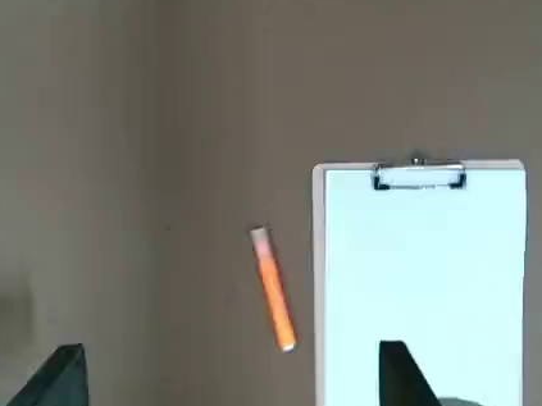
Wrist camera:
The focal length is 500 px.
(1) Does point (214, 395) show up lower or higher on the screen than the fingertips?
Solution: Lower
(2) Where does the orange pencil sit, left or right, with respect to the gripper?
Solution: Right
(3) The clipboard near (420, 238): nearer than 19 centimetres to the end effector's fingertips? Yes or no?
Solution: No
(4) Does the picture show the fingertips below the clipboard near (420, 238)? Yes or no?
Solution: Yes
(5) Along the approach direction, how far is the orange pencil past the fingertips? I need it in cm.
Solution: ~36.1 centimetres
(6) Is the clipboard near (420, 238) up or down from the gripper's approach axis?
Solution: Down
